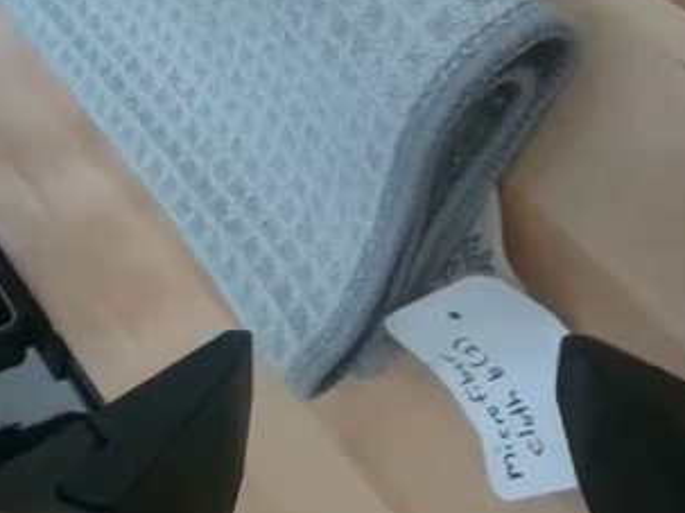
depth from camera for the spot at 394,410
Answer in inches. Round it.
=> The camera is 7 inches from the spot at 394,410.
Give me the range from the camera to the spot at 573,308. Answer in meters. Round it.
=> Looks like 0.14 meters.
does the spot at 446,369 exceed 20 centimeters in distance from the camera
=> nope
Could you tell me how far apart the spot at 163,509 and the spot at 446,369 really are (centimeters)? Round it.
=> About 10 centimeters.
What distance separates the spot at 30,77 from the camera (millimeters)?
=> Its depth is about 279 millimeters.
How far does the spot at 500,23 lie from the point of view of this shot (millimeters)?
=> It's roughly 118 millimeters from the lens.
